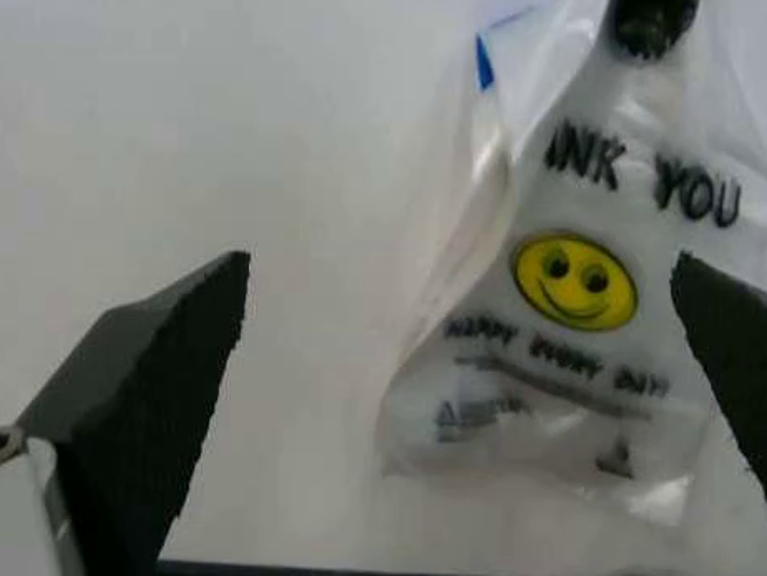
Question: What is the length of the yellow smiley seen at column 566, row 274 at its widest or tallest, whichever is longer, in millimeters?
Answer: 114 millimeters.

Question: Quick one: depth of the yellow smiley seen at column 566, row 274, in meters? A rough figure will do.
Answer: About 0.49 meters.

